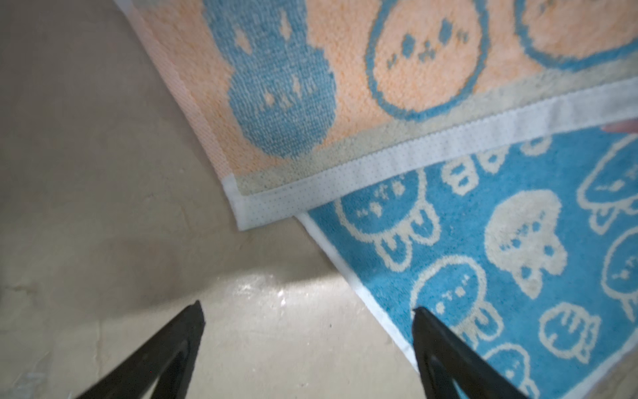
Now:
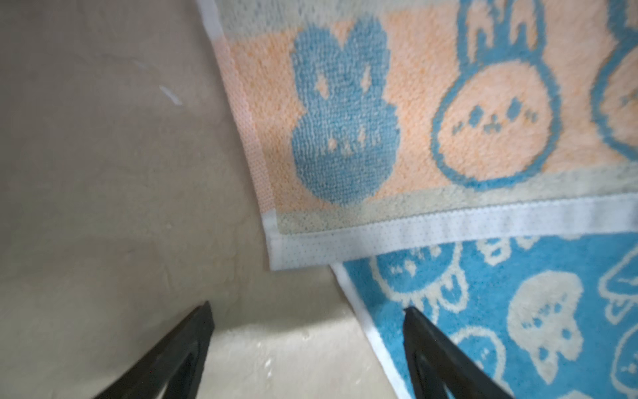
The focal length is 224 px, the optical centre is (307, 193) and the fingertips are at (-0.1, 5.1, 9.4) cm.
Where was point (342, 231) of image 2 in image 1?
[299, 182]
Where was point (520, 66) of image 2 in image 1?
out of view
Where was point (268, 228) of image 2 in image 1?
[230, 192]
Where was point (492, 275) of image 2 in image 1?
[463, 205]
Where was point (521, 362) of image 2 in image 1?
[503, 283]
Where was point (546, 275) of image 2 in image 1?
[520, 196]
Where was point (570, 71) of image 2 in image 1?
out of view
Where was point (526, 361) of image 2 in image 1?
[508, 281]
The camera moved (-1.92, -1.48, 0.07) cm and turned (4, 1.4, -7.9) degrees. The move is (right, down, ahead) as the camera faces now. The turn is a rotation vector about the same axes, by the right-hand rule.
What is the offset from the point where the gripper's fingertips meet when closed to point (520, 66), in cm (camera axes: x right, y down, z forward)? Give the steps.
Same point in image 1: out of view, so can't triangulate
Depth ≈ 8.8 cm
Right of the camera ≈ 8.5 cm
Down from the camera ≈ -4.7 cm
From the fingertips = (right, down, depth) - fingertips = (8.5, -4.7, 8.8) - (-0.1, 5.1, 9.4) = (8.6, -9.8, -0.6) cm
Would closing now pinch that exact spot? no
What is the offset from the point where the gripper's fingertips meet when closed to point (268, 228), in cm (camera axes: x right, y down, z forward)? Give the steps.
Same point in image 1: (230, 192)
Lens distortion: small
With the camera's turn undone = (230, 192) rotated by (-4, -1.4, 7.9) degrees = (224, 197)
Shift in x = 224 - 268 = -44 px
Pixels from centre = 224 - 307 = -83 px
Depth = (focal length × move right - pixels from centre × move ahead) / shift = (224 × (-1.92) - (-83) × 0.07) / (-44) = (-430.08 - (-5.81)) / (-44) = -424.27 / (-44) = 9.6 cm
Right of the camera = (x - centre x) × depth / focal length = (268 - 307) × 9.6 / 224 = -1.7 cm
Down from the camera = (y - centre y) × depth / focal length = (228 - 193) × 9.6 / 224 = 1.5 cm
From the fingertips = (right, down, depth) - fingertips = (-1.7, 1.5, 9.6) - (-0.1, 5.1, 9.4) = (-1.6, -3.6, 0.2) cm
Would closing now pinch that exact spot? no
